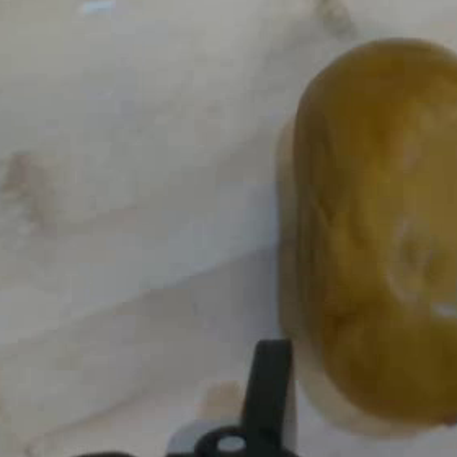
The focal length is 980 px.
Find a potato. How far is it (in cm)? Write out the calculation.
Pixel: (428, 193)
Edge pixels: (425, 43), (425, 423)
Span in the image = 423 − 43 = 380 px
Actual span ≈ 8.9 cm
Depth = focal length × actual span ÷ span in the image = 980 × 8.9 ÷ 380 = 23.0 cm
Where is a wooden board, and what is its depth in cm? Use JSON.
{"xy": [69, 33], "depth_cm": 27.6}
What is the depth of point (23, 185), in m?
0.26
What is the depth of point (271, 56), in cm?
27.9
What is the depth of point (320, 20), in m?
0.28
